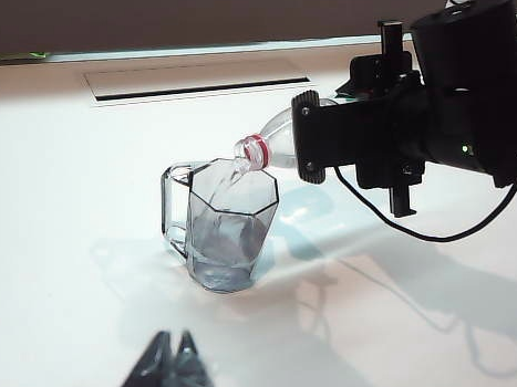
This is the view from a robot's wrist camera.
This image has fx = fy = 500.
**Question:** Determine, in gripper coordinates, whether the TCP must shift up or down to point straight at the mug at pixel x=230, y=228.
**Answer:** down

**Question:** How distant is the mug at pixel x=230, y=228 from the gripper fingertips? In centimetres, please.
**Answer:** 32.5

